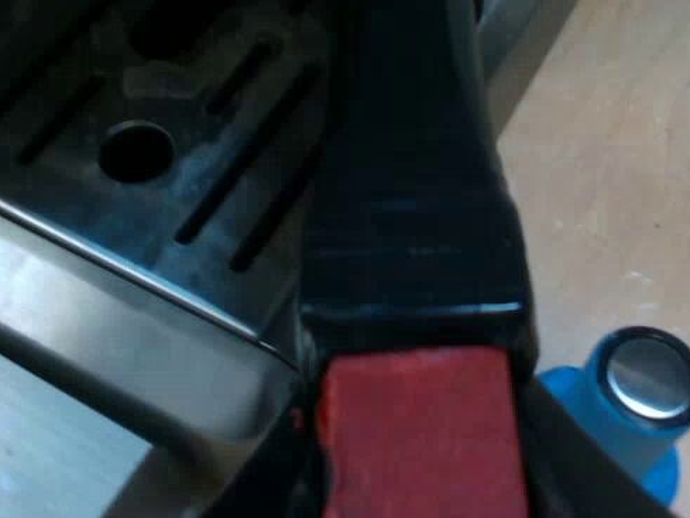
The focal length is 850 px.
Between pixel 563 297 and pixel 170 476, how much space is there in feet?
0.43

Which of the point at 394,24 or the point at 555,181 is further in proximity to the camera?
the point at 555,181

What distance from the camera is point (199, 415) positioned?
0.632 ft

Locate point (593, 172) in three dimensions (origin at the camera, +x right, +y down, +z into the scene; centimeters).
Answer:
(8.5, -3.0, 29.0)

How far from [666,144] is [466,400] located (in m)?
0.24

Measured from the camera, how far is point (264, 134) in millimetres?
226

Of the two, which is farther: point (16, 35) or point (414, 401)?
point (16, 35)

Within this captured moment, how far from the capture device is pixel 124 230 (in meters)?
0.21

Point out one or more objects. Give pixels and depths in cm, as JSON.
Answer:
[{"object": "blue tamper", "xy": [639, 398], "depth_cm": 17.8}]

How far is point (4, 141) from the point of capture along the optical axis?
0.22 metres

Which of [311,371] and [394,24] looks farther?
[394,24]

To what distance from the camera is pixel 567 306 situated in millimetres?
264

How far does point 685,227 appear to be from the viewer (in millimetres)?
279

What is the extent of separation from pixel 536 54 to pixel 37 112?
15.4cm

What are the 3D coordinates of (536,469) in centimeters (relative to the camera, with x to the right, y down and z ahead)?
(2.0, 2.2, 9.0)

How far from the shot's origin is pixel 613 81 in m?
0.31

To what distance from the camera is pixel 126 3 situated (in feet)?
0.81

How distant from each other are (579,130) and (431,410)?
0.23m
